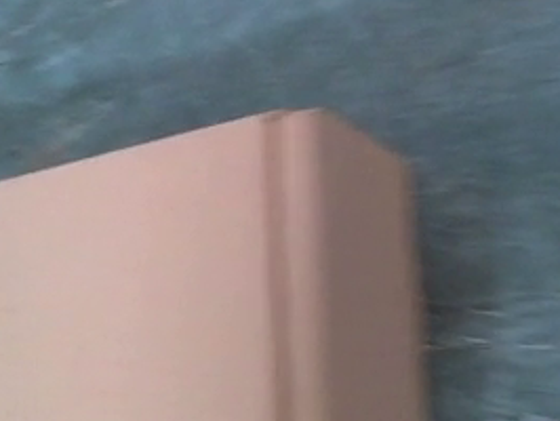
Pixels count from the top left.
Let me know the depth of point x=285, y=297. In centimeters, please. 12.5 cm
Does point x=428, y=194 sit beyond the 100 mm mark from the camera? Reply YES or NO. YES
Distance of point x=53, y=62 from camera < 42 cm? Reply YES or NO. YES
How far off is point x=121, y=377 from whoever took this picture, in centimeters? 14.0 cm
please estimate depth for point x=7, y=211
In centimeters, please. 16.2 cm
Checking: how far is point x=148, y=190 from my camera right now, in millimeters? 143 mm
